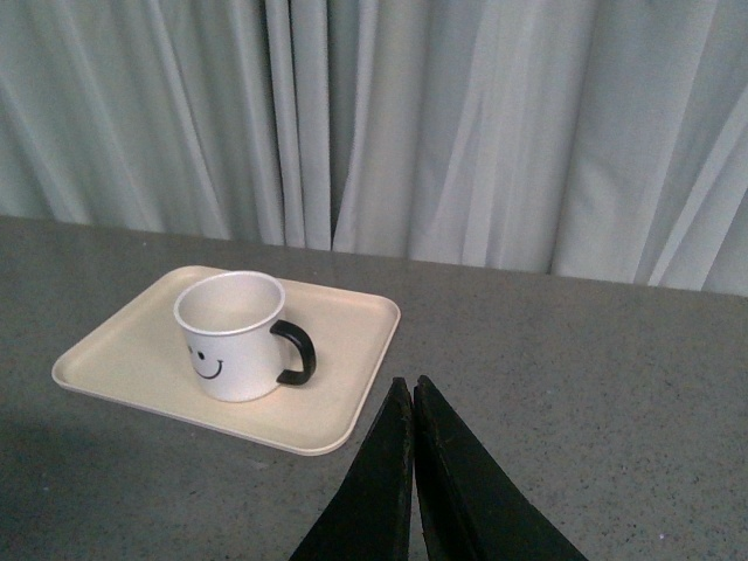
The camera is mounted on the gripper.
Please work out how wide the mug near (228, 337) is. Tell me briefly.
79 mm
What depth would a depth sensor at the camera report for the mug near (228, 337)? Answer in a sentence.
The camera is 364 mm from the mug near (228, 337).
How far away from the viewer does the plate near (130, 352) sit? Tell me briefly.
479 mm.
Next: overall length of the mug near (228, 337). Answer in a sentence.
I'd say 120 mm.
